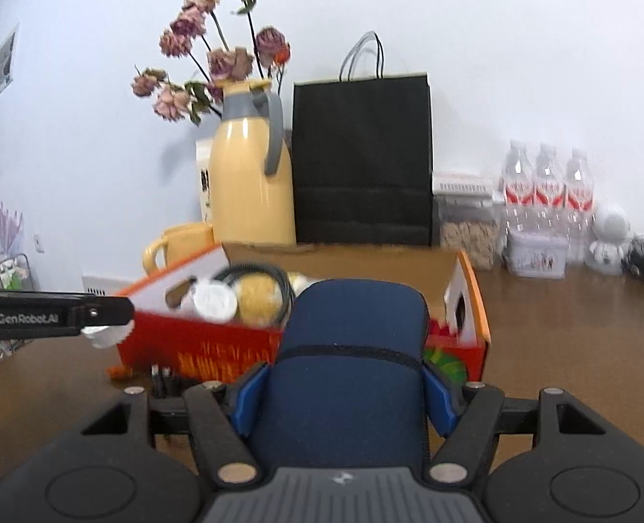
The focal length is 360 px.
### Does the camera see the spot at pixel (x=105, y=202) at a greater distance than the spot at pixel (x=224, y=14)? Yes or no?
Yes

### How far is the spot at pixel (x=636, y=391) to the spot at pixel (x=293, y=384)? [cm] Round it. Reply in plain English.
The spot at pixel (x=293, y=384) lies at a distance from the spot at pixel (x=636, y=391) of about 32 centimetres.

### The spot at pixel (x=423, y=63) farther than the spot at pixel (x=293, y=384) by? [cm] Round it. Reply in plain English.
The front-to-back separation from the spot at pixel (x=293, y=384) back to the spot at pixel (x=423, y=63) is 50 centimetres.

### What is the depth value of the spot at pixel (x=636, y=391)? [cm] Round it. Reply in plain English.
The camera sees the spot at pixel (x=636, y=391) at a depth of 21 centimetres.

### How much distance lies between the spot at pixel (x=148, y=145) and the spot at pixel (x=224, y=14), point to point? [cm] Round it. Reply in plain English.
A straight line from the spot at pixel (x=148, y=145) to the spot at pixel (x=224, y=14) would be 41 centimetres long.

### Depth estimate for the spot at pixel (x=350, y=325), please. [cm] Round it. Reply in plain English.
The spot at pixel (x=350, y=325) sits 13 centimetres from the camera.

### i need the depth for the spot at pixel (x=148, y=145)
[cm] Round it. Reply in plain English.
The spot at pixel (x=148, y=145) appears at a camera distance of 89 centimetres.

